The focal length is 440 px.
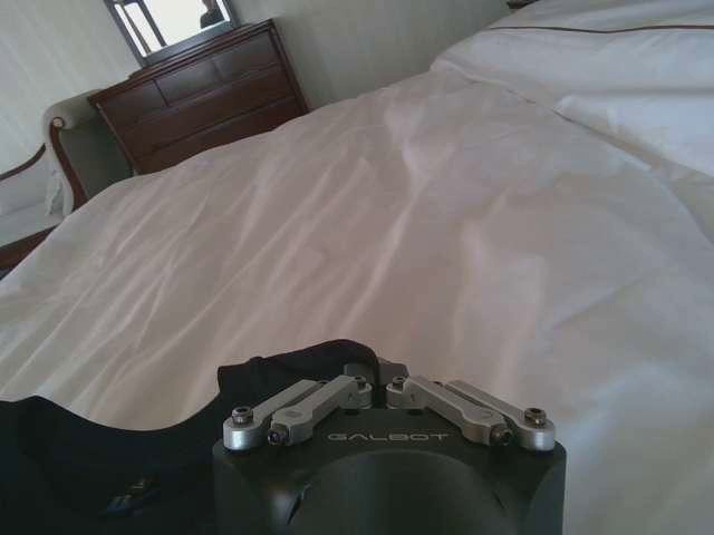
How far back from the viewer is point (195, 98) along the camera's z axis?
2510 mm

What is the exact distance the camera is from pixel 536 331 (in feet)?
1.020

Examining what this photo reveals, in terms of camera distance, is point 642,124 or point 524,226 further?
point 642,124

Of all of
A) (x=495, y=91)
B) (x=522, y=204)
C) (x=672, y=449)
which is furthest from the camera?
(x=495, y=91)

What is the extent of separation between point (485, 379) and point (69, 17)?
11.028 feet

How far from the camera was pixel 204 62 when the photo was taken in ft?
7.942

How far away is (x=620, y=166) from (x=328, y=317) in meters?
0.352

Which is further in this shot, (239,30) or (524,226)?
(239,30)

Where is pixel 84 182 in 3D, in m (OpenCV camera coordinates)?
(-1.545, -0.511, 2.500)

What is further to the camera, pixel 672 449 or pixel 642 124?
pixel 642 124

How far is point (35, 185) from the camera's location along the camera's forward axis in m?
2.948

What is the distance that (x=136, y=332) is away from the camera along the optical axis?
0.502 metres

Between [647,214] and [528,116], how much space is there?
298 mm

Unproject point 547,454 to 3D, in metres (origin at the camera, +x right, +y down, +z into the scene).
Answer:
(0.053, 0.050, 0.118)

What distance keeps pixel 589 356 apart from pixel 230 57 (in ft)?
8.563

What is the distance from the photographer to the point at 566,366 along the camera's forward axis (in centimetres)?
28.3

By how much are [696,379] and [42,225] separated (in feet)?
9.911

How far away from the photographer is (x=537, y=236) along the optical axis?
391mm

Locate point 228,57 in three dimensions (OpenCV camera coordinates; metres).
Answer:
(-0.691, -1.190, 2.419)

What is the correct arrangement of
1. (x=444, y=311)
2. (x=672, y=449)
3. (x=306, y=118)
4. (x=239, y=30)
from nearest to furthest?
(x=672, y=449) < (x=444, y=311) < (x=306, y=118) < (x=239, y=30)

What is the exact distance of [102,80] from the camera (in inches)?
111.23

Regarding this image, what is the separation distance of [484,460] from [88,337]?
558 mm

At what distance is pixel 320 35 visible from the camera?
2805 mm
